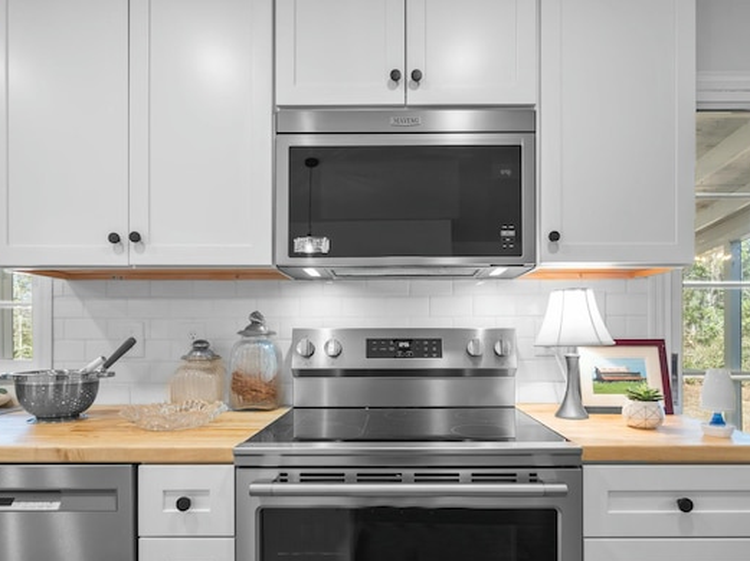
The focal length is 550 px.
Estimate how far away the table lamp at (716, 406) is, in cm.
156.4
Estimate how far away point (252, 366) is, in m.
1.960
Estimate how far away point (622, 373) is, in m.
1.955
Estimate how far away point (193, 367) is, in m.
1.975
